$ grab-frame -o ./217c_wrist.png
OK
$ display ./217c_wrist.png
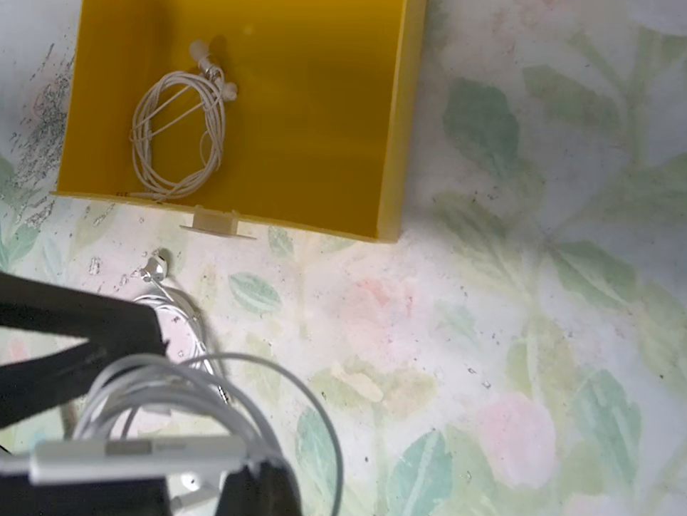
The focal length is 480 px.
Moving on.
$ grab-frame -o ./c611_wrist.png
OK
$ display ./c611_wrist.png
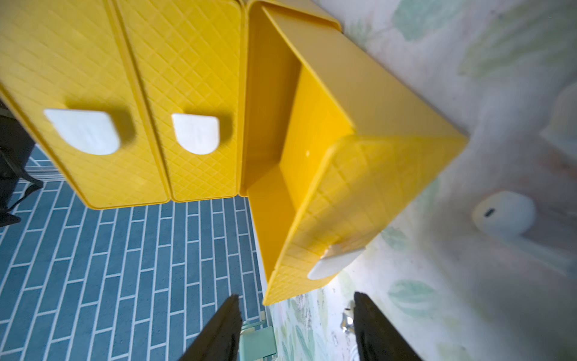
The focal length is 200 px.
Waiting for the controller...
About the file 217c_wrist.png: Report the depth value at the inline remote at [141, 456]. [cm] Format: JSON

{"value_cm": 8.1}

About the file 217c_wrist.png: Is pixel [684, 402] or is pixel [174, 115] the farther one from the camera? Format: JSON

{"value": "pixel [174, 115]"}

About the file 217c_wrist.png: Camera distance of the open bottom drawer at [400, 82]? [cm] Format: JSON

{"value_cm": 20.9}

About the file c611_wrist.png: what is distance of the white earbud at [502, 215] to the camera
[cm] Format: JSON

{"value_cm": 7.8}

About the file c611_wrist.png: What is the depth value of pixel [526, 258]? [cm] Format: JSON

{"value_cm": 7.2}

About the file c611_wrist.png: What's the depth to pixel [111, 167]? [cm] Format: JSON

{"value_cm": 18.2}

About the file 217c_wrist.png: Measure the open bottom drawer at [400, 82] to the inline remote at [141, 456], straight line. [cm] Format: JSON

{"value_cm": 17.4}

